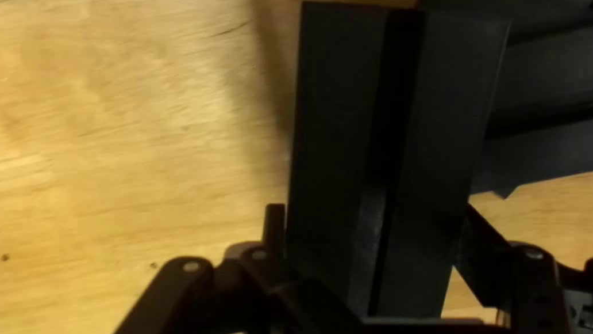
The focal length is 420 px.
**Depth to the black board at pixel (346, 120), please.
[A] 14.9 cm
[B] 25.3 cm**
A

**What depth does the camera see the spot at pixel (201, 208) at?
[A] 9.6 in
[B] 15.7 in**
A

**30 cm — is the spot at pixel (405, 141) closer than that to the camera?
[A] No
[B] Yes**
B

